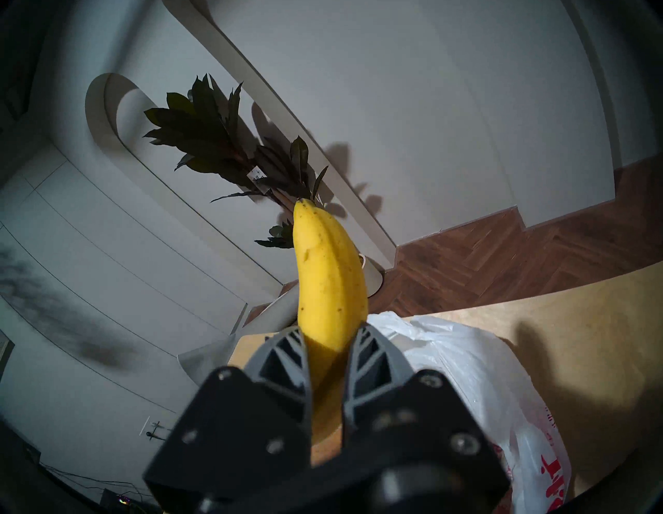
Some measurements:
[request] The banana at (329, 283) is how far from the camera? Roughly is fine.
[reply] 11 centimetres
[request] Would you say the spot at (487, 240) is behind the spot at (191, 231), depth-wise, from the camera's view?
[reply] no
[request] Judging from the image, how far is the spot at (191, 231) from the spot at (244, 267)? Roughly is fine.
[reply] 55 centimetres
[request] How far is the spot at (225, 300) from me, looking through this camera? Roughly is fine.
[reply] 250 centimetres
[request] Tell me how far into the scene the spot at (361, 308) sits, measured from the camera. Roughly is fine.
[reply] 12 centimetres
